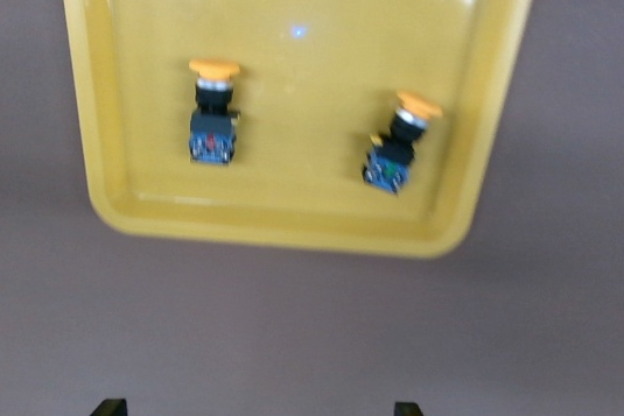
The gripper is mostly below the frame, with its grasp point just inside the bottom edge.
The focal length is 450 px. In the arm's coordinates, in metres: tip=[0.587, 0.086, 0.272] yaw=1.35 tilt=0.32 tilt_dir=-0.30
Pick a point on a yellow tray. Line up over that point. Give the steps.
Yellow tray: at (328, 41)
Where the gripper would land: (287, 186)
Error right in the image ≈ 0.034 m
Error up in the image ≈ 0.122 m
Image right, in the arm's axes = (cos(yaw), sin(yaw)) = (cos(1.35), sin(1.35)) = (0.219, 0.976)
Image up, in the arm's axes = (-sin(yaw), cos(yaw)) = (-0.976, 0.219)
Move = error right * image right + error up * image up = 0.034 * (0.219, 0.976) + 0.122 * (-0.976, 0.219) = (-0.112, 0.060) m
Target = tip + move = (0.587, 0.086) + (-0.112, 0.060) = (0.475, 0.146) m
Length of the move = sqrt((-0.112)^2 + 0.060^2) = 0.127 m
Already lined up (within 0.02 m)? 0.127 >= 0.02, so no
